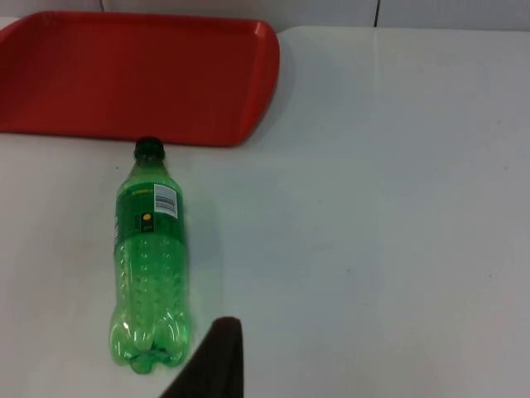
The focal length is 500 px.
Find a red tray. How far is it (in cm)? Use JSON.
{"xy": [190, 80], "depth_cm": 65.1}
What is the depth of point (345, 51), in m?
0.695
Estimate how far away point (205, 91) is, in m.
0.637
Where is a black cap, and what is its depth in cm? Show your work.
Location: (150, 147)
Endpoints: (135, 147), (163, 148)
Size in the image = √((163 − 135)² + (148 − 147)²) = 28 px
True size ≈ 2.8 cm
Depth = focal length × true size ÷ size in the image = 500 × 2.8 ÷ 28 = 50.0 cm
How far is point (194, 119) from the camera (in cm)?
60.1
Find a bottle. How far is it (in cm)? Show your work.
Location: (150, 322)
Endpoints: (114, 257), (186, 253)
Size in the image = √((186 − 114)² + (257 − 253)²) = 72 px
True size ≈ 6.0 cm
Depth = focal length × true size ÷ size in the image = 500 × 6.0 ÷ 72 = 41.7 cm
